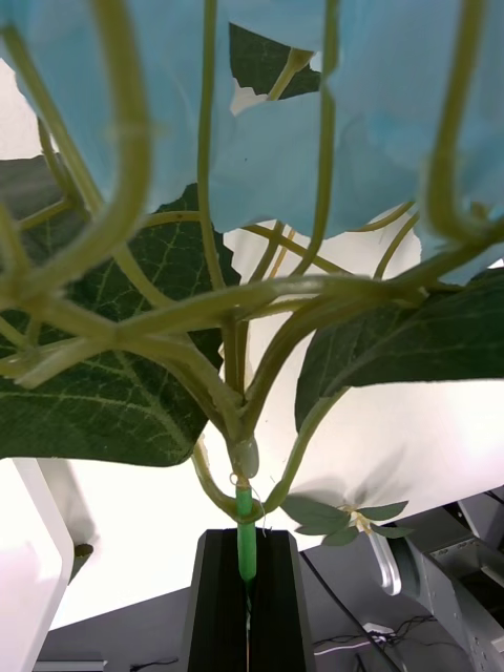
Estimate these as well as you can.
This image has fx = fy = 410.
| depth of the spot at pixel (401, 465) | 16.3 inches |
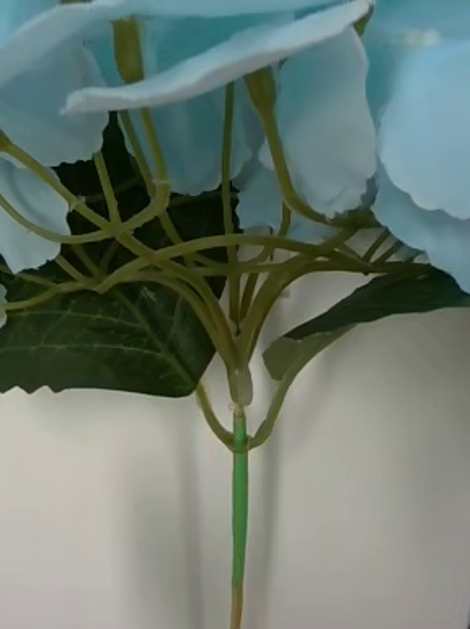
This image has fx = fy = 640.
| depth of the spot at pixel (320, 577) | 6.8 inches |
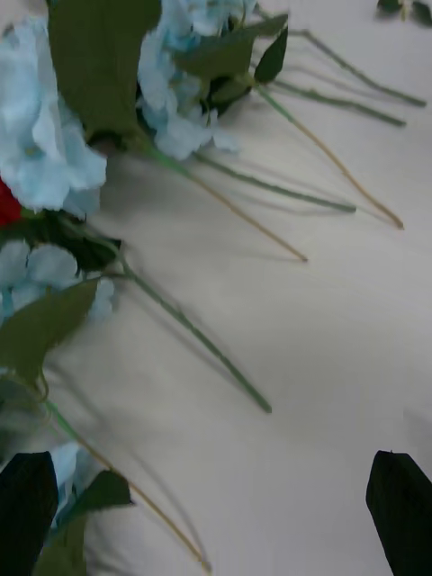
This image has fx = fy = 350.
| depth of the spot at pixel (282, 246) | 13.5 inches |
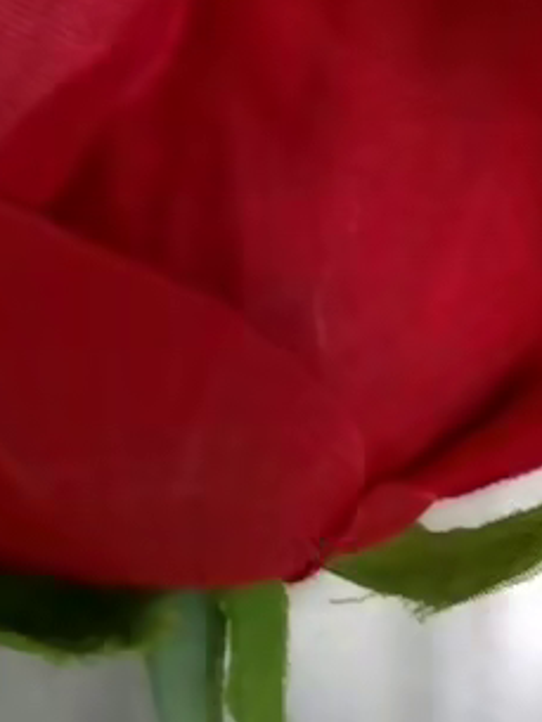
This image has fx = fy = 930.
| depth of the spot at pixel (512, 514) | 4.4 inches |
